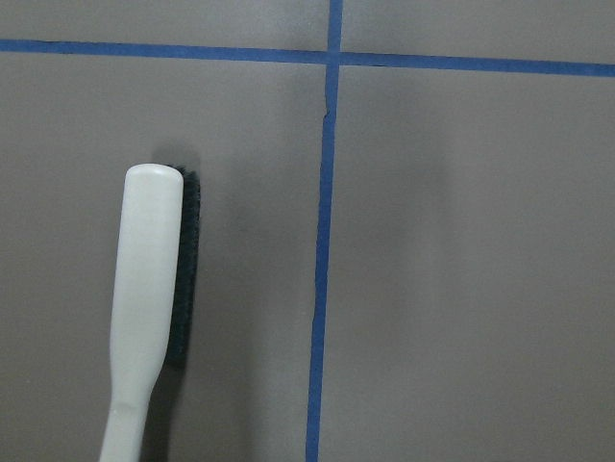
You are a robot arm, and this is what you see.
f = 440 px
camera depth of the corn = can't see any corn
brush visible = yes
